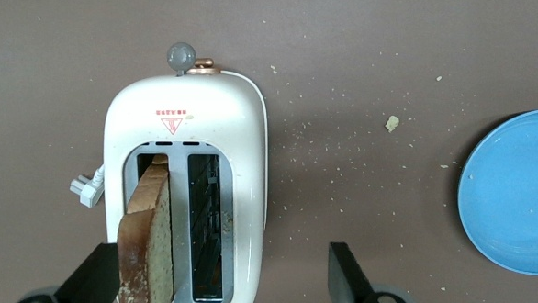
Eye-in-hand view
### What planar move lines the claw up with the white toaster, no forward motion? Answer in millimetres. Use a full sentence.
Move the gripper 38 mm to the left and 47 mm up.

### The blue plate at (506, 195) sits on which side of the fingers, left or right? Tell me briefly.
Looks like right.

### How much does the wrist need to advance for the fingertips to be even with the blue plate? Answer in millimetres. Tell me briefly.
259 mm from the fingertips.

### how far is the white toaster in front of gripper along the direction its pointing
Answer in millimetres. Tell me briefly.
The white toaster is 117 mm ahead.

